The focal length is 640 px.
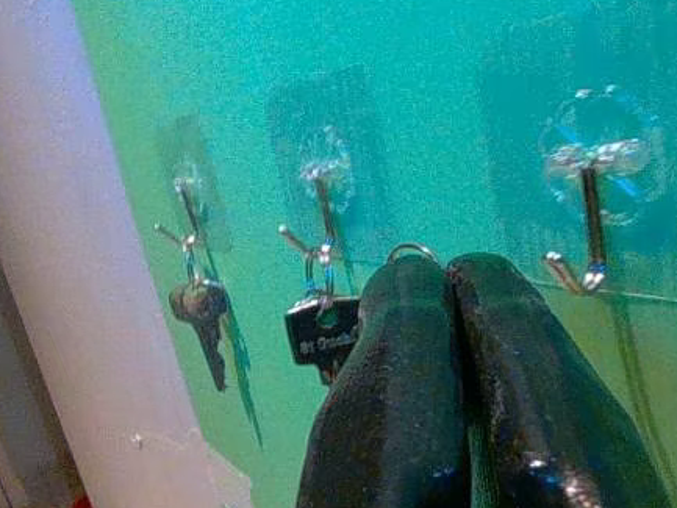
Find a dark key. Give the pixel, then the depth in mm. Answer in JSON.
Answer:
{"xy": [319, 330], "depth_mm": 196}

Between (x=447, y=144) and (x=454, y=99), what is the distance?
11 mm

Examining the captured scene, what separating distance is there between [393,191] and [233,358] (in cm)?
15.9

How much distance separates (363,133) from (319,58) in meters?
0.026

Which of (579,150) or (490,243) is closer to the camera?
(579,150)

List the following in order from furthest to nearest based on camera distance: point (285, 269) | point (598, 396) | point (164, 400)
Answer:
point (164, 400) > point (285, 269) > point (598, 396)

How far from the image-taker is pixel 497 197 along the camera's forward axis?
5.51 inches

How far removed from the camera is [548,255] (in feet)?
0.438

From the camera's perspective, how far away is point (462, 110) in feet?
0.461

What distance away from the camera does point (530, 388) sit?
0.065 m

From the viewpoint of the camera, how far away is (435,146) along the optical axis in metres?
0.151

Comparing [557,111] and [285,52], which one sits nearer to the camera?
[557,111]

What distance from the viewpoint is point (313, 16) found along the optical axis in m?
0.173

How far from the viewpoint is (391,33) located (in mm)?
151

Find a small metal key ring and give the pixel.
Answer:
(413,247)

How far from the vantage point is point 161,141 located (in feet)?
0.941

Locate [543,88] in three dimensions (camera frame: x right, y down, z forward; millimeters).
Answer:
(41, -33, 122)

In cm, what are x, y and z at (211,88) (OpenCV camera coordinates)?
(-4.5, -6.1, 23.3)

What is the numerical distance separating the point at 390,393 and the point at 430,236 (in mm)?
100
